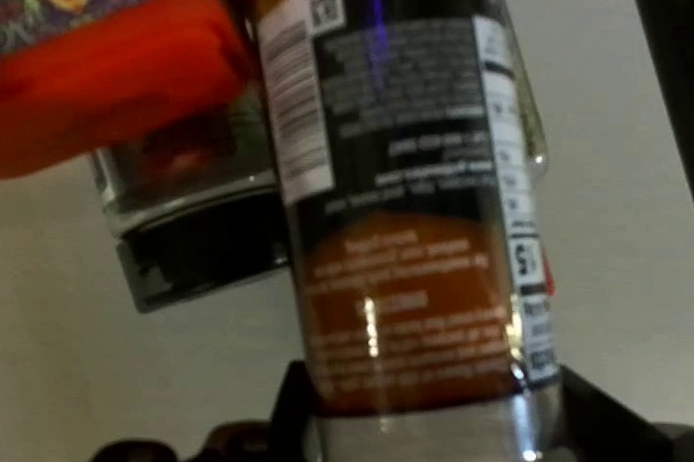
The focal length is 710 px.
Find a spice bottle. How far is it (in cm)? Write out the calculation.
Pixel: (404, 198)
Opposite edges: (290, 240), (535, 206)
Span in the image = √((535 − 290)² + (240 − 206)²) = 247 px
Real span ≈ 4.5 cm
Distance = focal length × real span ÷ span in the image = 710 × 4.5 ÷ 247 = 12.9 cm
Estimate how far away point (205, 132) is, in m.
0.18
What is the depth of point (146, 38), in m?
0.12
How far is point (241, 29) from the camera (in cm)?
13.6
